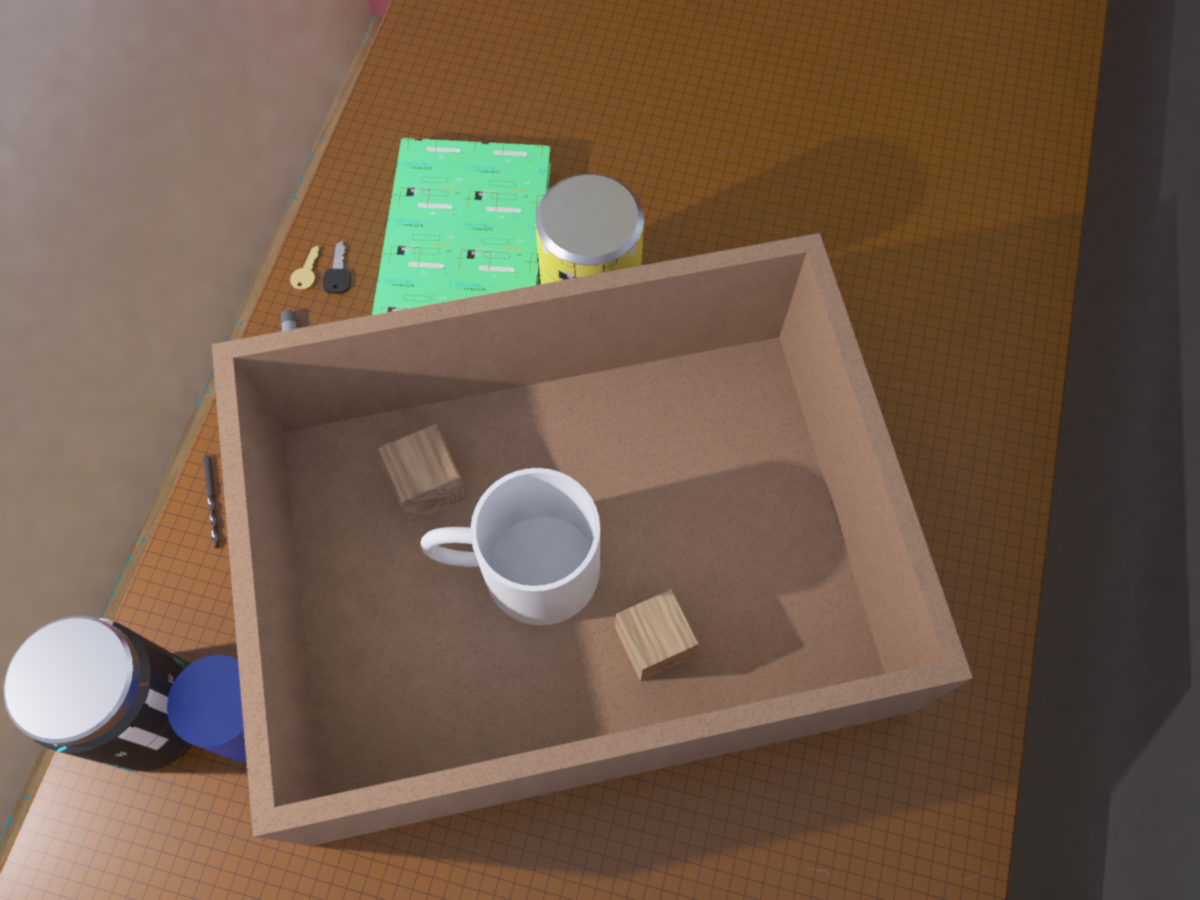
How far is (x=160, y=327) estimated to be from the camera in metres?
1.350

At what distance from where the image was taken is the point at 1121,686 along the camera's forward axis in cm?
74.8

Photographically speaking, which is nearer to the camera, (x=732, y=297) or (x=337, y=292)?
(x=732, y=297)

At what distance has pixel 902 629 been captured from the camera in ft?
2.177

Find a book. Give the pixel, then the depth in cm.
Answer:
[461, 222], 83.3 cm

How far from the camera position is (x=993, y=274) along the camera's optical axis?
0.839 metres

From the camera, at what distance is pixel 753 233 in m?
0.853

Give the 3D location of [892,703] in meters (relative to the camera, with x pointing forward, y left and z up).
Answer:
(0.632, -0.172, -0.149)

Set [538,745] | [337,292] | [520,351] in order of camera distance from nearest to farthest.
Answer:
[538,745] < [520,351] < [337,292]

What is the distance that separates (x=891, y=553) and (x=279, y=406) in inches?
16.61

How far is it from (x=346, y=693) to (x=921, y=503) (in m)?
0.420

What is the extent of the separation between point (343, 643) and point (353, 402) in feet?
0.556

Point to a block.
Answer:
[422, 472]

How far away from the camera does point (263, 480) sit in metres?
0.693

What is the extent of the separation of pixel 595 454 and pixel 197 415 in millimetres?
899

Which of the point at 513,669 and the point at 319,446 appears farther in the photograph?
the point at 319,446

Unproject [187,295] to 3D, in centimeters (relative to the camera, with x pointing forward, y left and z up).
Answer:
(139.6, 53.6, 20.1)

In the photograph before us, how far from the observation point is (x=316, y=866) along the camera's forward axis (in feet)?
2.210

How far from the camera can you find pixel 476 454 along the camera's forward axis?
0.777 m
